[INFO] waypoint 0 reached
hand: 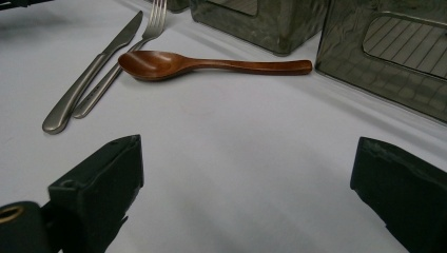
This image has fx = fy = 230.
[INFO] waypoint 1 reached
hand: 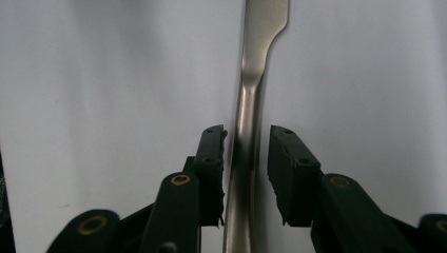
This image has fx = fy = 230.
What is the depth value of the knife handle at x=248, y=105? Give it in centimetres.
10.6

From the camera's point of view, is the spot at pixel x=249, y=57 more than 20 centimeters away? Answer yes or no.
No

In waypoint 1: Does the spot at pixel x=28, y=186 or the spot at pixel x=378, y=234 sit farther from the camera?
spot at pixel x=28, y=186

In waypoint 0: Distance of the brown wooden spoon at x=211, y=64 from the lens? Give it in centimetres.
21.5

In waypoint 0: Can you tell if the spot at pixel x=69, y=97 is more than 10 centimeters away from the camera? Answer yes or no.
Yes

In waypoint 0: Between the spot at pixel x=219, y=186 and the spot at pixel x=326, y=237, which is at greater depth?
spot at pixel x=219, y=186

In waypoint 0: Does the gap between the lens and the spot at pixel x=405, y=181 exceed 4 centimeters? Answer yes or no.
Yes

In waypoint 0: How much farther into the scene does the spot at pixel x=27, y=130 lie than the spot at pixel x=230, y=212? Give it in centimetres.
6.2

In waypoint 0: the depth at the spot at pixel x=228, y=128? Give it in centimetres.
17.4

